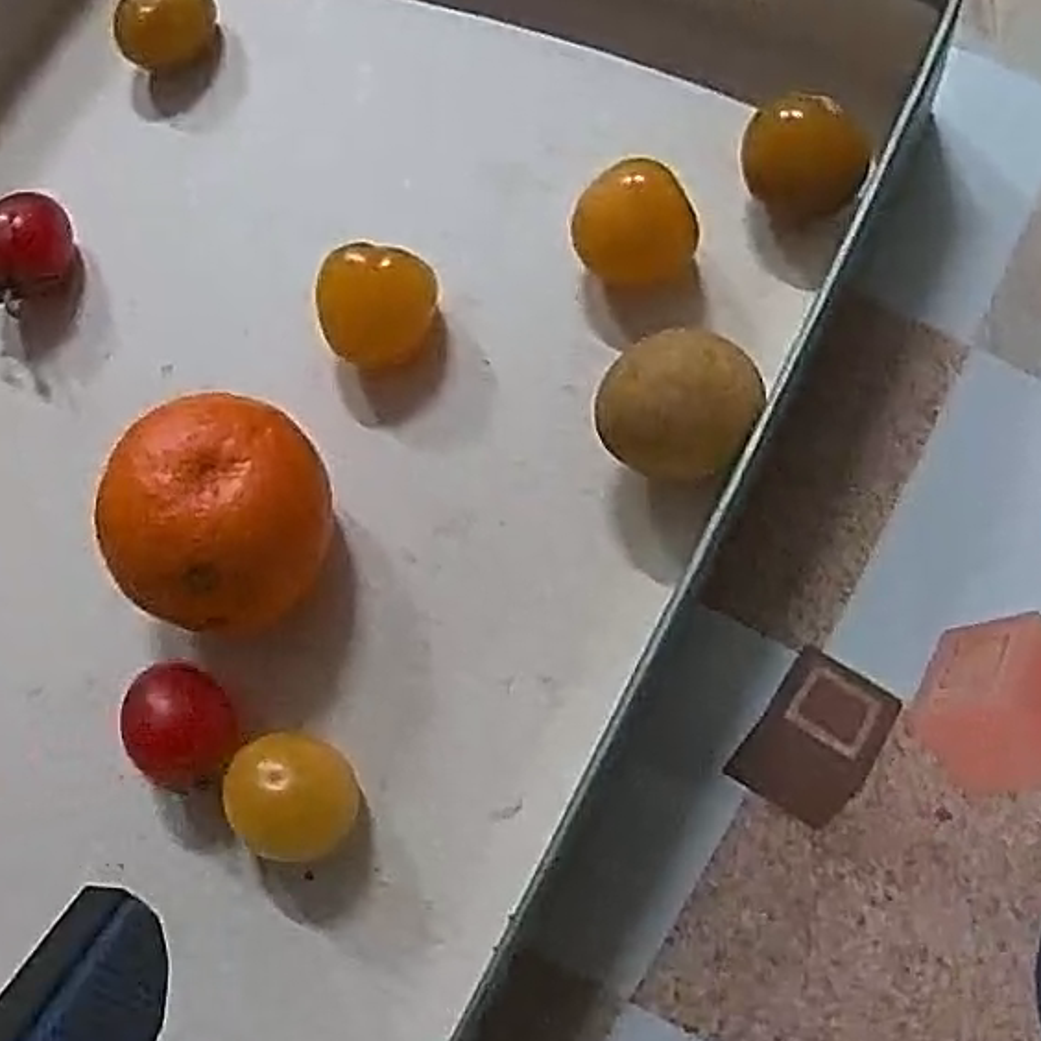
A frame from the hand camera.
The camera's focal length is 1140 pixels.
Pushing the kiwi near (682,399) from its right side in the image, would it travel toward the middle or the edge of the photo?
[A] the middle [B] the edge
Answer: A
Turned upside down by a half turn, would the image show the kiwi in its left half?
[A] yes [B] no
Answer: A
